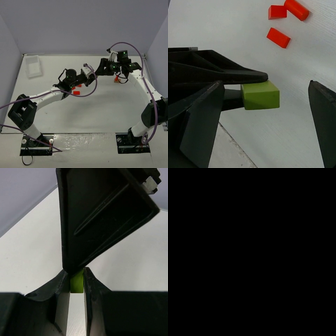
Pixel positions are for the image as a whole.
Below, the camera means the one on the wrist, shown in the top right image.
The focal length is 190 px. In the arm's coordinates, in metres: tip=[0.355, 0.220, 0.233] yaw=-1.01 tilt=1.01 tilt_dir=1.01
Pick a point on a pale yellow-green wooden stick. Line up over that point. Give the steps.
Pale yellow-green wooden stick: at (262, 96)
Where the gripper would land: (265, 84)
Gap right in the image ≈ 0.007 m
Gap up in the image ≈ -0.007 m
Image right, in the arm's axes = (cos(yaw), sin(yaw)) = (cos(-1.01), sin(-1.01)) = (0.532, -0.847)
Image up, in the arm's axes = (-sin(yaw), cos(yaw)) = (0.847, 0.532)
Move = gap right * image right + gap up * image up = 0.007 * (0.532, -0.847) + (-0.007) * (0.847, 0.532) = (-0.002, -0.010) m
New position = tip + move = (0.355, 0.220) + (-0.002, -0.010) = (0.353, 0.210) m
Distance to move = sqrt((-0.002)^2 + (-0.010)^2) = 0.010 m
Lined up before moving (within 0.02 m)? 0.010 < 0.02, so yes
